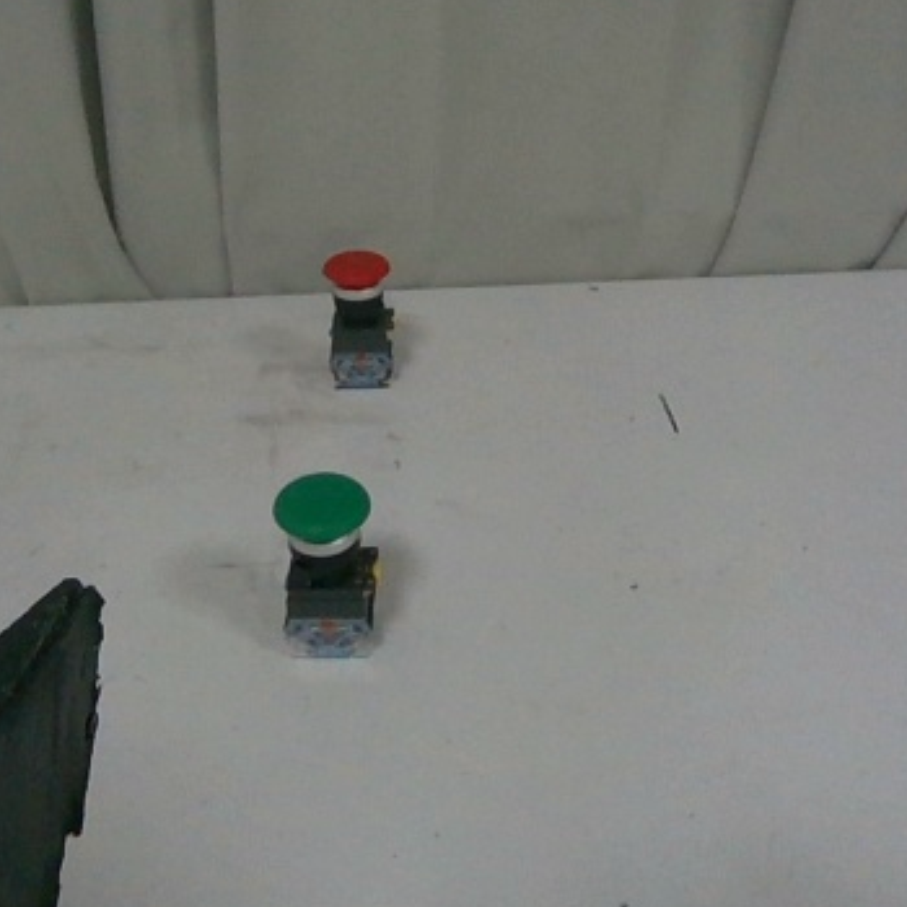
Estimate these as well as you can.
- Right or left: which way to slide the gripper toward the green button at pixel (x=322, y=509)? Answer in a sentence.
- From the hand's current position, the green button at pixel (x=322, y=509) is to the left.
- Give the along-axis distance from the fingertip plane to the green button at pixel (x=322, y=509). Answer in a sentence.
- Along the tool axis, the green button at pixel (x=322, y=509) sits beyond the tool tip by 24.1 centimetres.
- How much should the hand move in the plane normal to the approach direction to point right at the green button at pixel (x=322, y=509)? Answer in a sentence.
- The sideways and vertical offset from the gripper's axis to the green button at pixel (x=322, y=509) is 3.7 centimetres left and 18.4 centimetres down.
